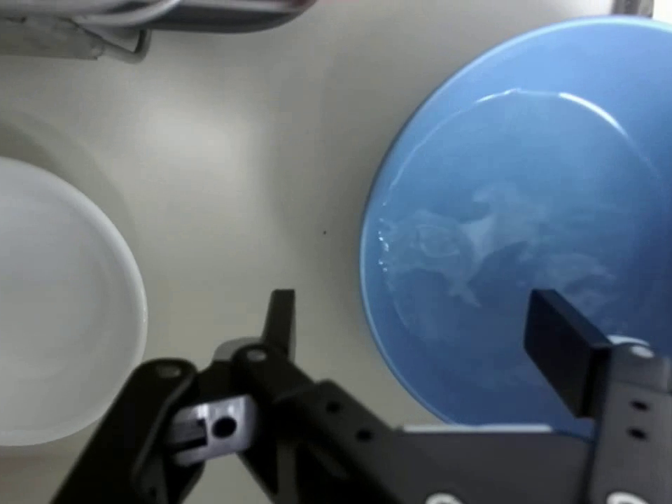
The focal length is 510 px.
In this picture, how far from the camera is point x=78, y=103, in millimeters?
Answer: 234 mm.
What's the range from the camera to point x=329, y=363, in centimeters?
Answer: 27.0 cm.
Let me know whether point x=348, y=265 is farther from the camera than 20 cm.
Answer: Yes.
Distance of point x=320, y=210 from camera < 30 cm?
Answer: Yes.
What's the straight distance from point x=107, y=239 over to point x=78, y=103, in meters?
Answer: 0.069 m.
